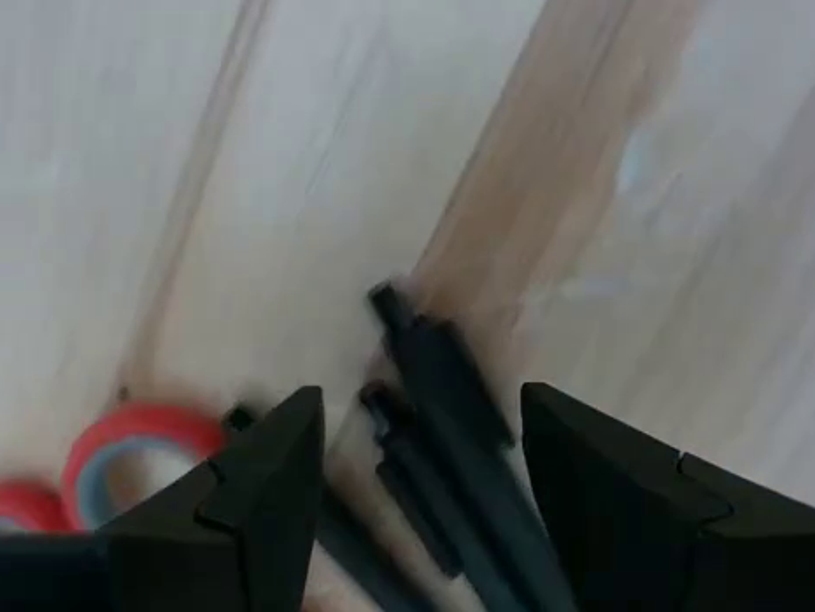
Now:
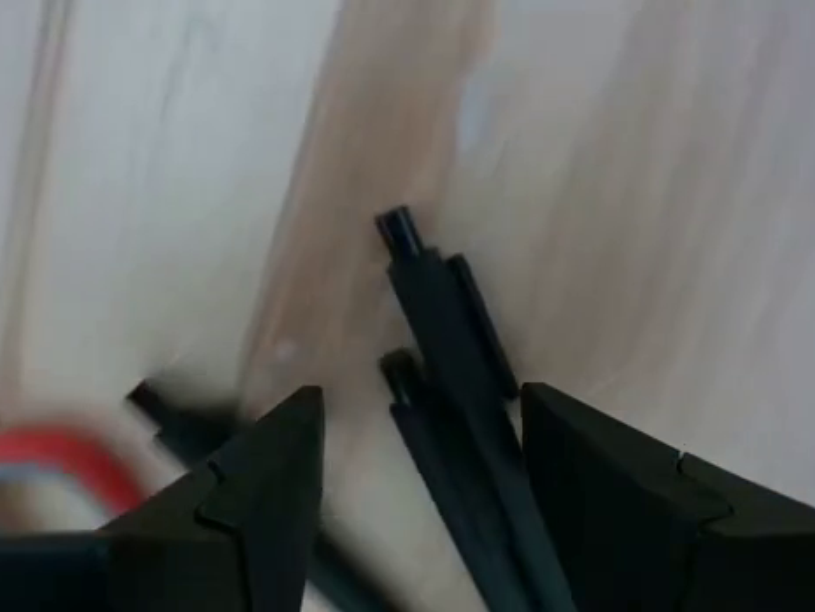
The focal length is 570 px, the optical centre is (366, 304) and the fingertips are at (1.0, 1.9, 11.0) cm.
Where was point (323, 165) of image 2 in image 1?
[482, 190]
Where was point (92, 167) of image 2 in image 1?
[259, 168]
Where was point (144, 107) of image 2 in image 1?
[320, 117]
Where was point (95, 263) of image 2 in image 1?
[244, 259]
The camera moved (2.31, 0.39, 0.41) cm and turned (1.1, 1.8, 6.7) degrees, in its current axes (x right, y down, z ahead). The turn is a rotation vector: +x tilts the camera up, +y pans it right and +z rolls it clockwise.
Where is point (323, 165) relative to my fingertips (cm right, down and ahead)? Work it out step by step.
Same point in image 1: (482, 190)
Lens distortion: small
Without the rotation = (482, 190) rotated by (-1.1, -1.8, -6.7) degrees = (450, 190)
Disparity in x = 450 - 323 = 127 px
Pixels from centre = 450 - 366 = 84 px
Depth = (focal length * move right - pixels from centre * move ahead) / disparity = (570 * 2.31 - 84 * 0.41) / 127 = (1316.7 - 34.44) / 127 = 1282.26 / 127 = 10.1 cm
Right of the camera = (x - centre x) * depth / focal length = (323 - 366) * 10.1 / 570 = -0.8 cm
Down from the camera = (y - centre y) * depth / focal length = (165 - 304) * 10.1 / 570 = -2.5 cm
Offset = (right, down, depth) - fingertips = (-0.8, -2.5, 10.1) - (1.0, 1.9, 11.0) = (-1.8, -4.4, -0.9) cm
Between the fingers? no
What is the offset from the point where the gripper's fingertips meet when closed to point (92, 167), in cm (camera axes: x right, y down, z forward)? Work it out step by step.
Same point in image 1: (259, 168)
Lens distortion: small
Without the rotation = (259, 168) rotated by (-1.1, -1.8, -6.7) degrees = (226, 193)
Disparity in x = 226 - 92 = 134 px
Pixels from centre = 226 - 366 = -140 px
Depth = (focal length * move right - pixels from centre * move ahead) / disparity = (570 * 2.31 - (-140) * 0.41) / 134 = (1316.7 - (-57.4)) / 134 = 1374.1 / 134 = 10.3 cm
Right of the camera = (x - centre x) * depth / focal length = (92 - 366) * 10.3 / 570 = -5.0 cm
Down from the camera = (y - centre y) * depth / focal length = (167 - 304) * 10.3 / 570 = -2.5 cm
Offset = (right, down, depth) - fingertips = (-5.0, -2.5, 10.3) - (1.0, 1.9, 11.0) = (-6.0, -4.4, -0.7) cm
Between the fingers? no
